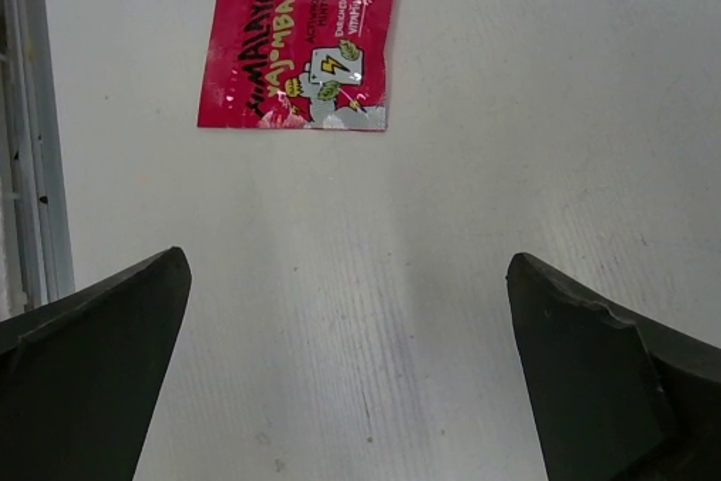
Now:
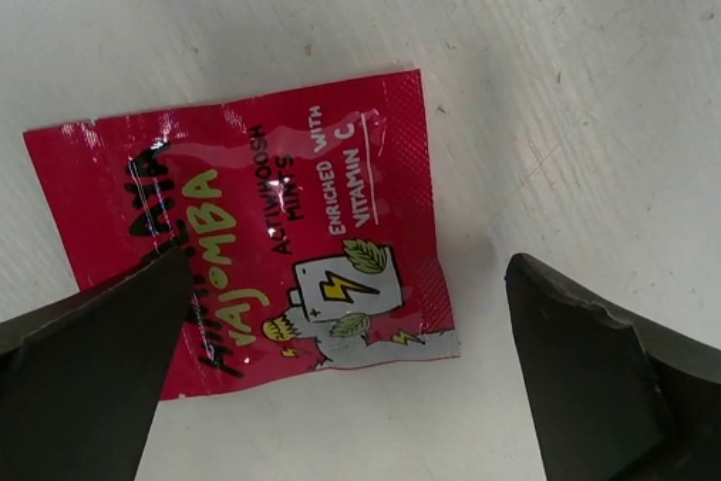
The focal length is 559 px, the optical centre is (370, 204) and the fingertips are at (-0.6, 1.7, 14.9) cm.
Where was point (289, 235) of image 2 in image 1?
[316, 33]
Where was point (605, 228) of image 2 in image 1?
[480, 67]
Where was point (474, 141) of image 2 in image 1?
[419, 11]
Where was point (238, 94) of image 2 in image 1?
out of view
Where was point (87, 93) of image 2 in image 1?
out of view
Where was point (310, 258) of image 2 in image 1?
[322, 46]
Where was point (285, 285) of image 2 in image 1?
[304, 59]
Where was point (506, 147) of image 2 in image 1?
[435, 17]
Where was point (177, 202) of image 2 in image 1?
[271, 15]
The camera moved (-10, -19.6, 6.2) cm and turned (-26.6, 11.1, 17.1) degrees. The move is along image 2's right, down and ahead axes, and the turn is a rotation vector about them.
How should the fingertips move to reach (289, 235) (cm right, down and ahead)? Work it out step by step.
In image 1: (316, 33)
Lens distortion: small
With the camera's turn undone = (316, 33) rotated by (26.6, -11.1, -17.1) degrees = (50, -290)
Parallax in y = -290 - 235 = -525 px
Pixels from centre = -290 - 204 = -494 px
Depth = (focal length * move down - pixels from centre * move ahead) / parallax = (559 * (-19.6) - (-494) * 6.2) / (-525) = (-10956.4 - (-3062.8)) / (-525) = -7893.6 / (-525) = 15.0 cm
Right of the camera = (x - centre x) * depth / focal length = (289 - 370) * 15.0 / 559 = -2.2 cm
Down from the camera = (y - centre y) * depth / focal length = (235 - 204) * 15.0 / 559 = 0.8 cm
Offset = (right, down, depth) - fingertips = (-2.2, 0.8, 15.0) - (-0.6, 1.7, 14.9) = (-1.6, -0.9, 0.1) cm
Would closing now pinch that exact spot? maybe
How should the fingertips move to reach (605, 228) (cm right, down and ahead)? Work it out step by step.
In image 1: (480, 67)
Lens distortion: small
With the camera's turn undone = (480, 67) rotated by (26.6, -11.1, -17.1) degrees = (282, -282)
Parallax in y = -282 - 228 = -510 px
Pixels from centre = -282 - 204 = -486 px
Depth = (focal length * move down - pixels from centre * move ahead) / parallax = (559 * (-19.6) - (-486) * 6.2) / (-510) = (-10956.4 - (-3013.2)) / (-510) = -7943.2 / (-510) = 15.6 cm
Right of the camera = (x - centre x) * depth / focal length = (605 - 370) * 15.6 / 559 = 6.6 cm
Down from the camera = (y - centre y) * depth / focal length = (228 - 204) * 15.6 / 559 = 0.7 cm
Offset = (right, down, depth) - fingertips = (6.6, 0.7, 15.6) - (-0.6, 1.7, 14.9) = (7.2, -1.0, 0.7) cm
Would closing now pinch that exact spot? no
